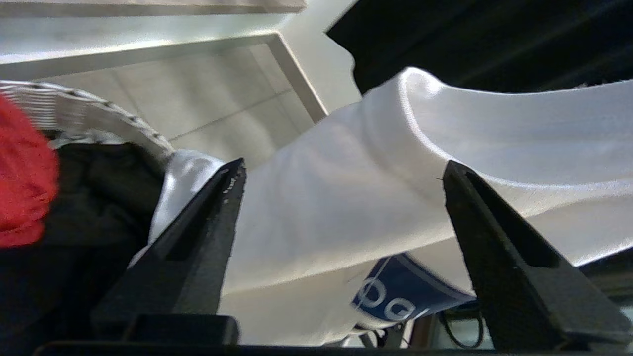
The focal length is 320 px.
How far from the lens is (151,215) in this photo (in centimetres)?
47.0

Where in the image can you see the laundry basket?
(98, 123)

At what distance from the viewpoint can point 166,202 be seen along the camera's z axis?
1.482ft

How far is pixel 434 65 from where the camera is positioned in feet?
2.128

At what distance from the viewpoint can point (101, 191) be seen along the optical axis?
0.451m

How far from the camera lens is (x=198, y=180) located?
1.485 ft
